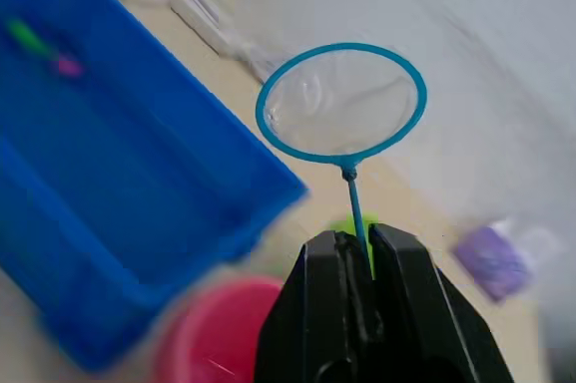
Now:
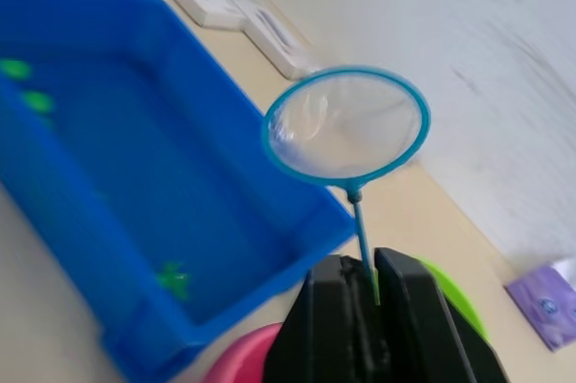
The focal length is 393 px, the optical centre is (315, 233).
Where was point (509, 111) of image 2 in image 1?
[442, 80]
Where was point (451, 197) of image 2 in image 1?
[394, 169]
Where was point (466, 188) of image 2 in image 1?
[408, 158]
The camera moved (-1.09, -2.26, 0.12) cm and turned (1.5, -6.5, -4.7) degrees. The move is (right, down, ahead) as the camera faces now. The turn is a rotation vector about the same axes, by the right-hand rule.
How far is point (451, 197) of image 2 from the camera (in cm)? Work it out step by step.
Same point in image 1: (394, 169)
Lens distortion: small
Without the rotation = (394, 169) rotated by (-1.5, 6.5, 4.7) degrees = (446, 186)
Disparity in y = 186 - 197 = -11 px
Pixels from centre = 186 - 233 = -47 px
Depth = (focal length * move down - pixels from centre * move ahead) / disparity = (393 * (-2.26) - (-47) * 0.12) / (-11) = (-888.18 - (-5.64)) / (-11) = -882.54 / (-11) = 80.2 cm
